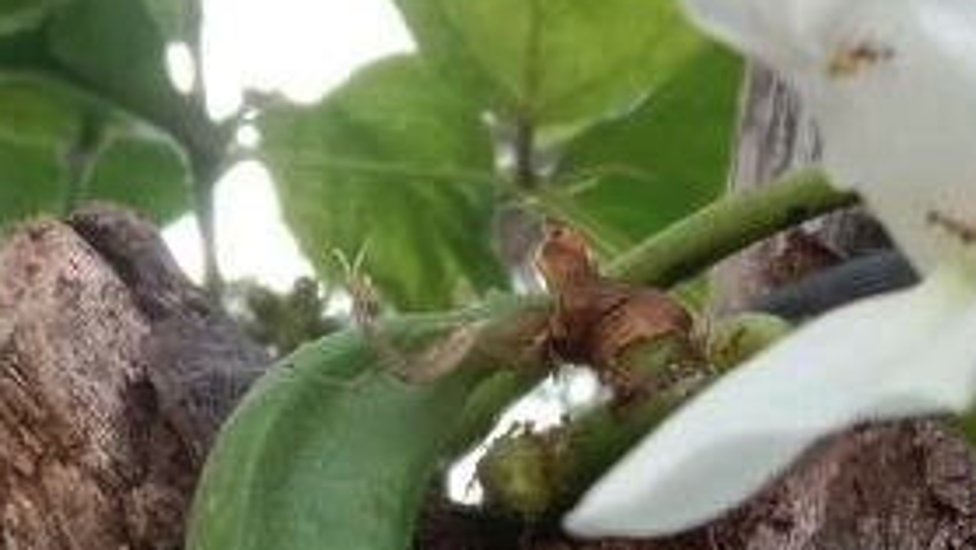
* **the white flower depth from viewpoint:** 214 mm
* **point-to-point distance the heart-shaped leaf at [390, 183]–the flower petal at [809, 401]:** 250 mm
